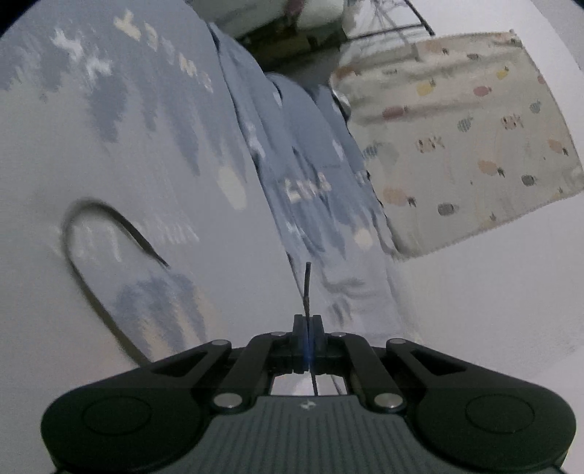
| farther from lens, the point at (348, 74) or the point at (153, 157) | point at (348, 74) |
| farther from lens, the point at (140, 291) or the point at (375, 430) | point at (140, 291) |
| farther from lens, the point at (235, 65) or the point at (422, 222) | point at (422, 222) |
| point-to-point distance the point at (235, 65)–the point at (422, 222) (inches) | 43.2 |
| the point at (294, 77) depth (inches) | 50.0 |
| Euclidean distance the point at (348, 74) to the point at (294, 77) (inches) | 11.9 |
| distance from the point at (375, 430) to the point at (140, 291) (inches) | 8.0 |
